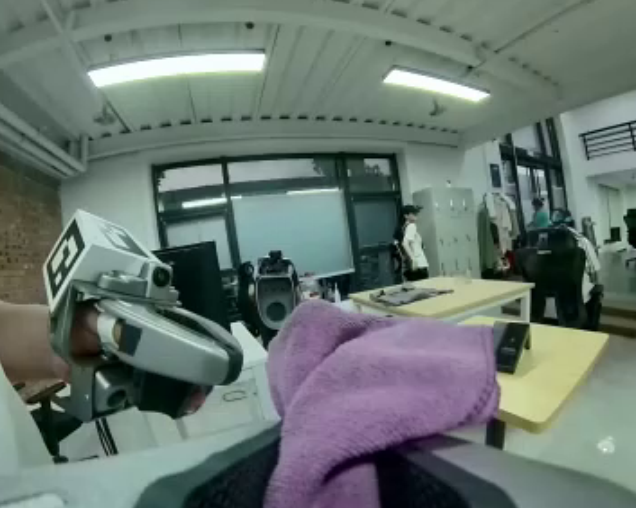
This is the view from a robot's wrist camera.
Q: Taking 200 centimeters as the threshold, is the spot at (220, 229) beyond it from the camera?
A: Yes
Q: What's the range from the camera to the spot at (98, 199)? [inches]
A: 107.8
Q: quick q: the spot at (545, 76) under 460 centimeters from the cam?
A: Yes
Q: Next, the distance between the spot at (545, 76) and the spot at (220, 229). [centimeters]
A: 423.8
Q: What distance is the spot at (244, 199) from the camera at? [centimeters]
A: 350.8
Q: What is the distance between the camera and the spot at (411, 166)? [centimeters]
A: 396.2
